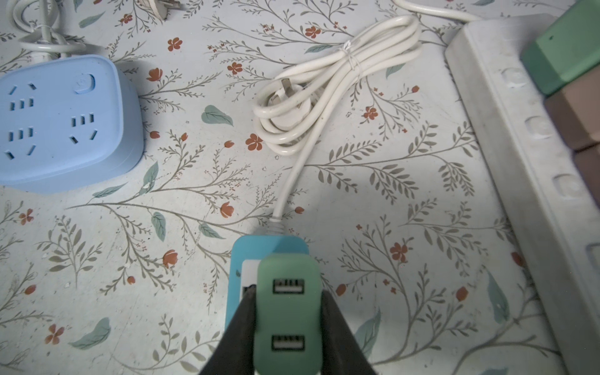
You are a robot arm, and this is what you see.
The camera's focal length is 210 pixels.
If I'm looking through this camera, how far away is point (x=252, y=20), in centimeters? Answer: 23.0 cm
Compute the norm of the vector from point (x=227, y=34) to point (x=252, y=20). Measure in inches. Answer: 1.3 in
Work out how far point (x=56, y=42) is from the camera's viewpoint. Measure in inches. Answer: 8.5 in
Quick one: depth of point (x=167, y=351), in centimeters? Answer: 14.3 cm
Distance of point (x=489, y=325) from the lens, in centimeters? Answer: 14.3 cm
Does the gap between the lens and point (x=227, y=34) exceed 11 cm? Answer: Yes
